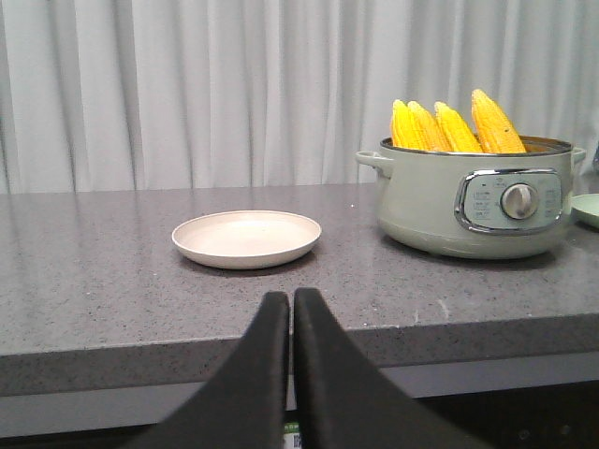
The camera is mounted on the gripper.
* **farther item, the spot at pixel (100, 341) vs the spot at pixel (295, 359):** the spot at pixel (100, 341)
* **deeper of the spot at pixel (158, 141) and the spot at pixel (345, 320):** the spot at pixel (158, 141)
* **the spot at pixel (544, 369)/the spot at pixel (528, 103) farther from lens:** the spot at pixel (528, 103)
* **the spot at pixel (460, 35) z distance from camera:** 99 cm
* **d(the spot at pixel (100, 341), the spot at pixel (158, 141)):** 64 cm
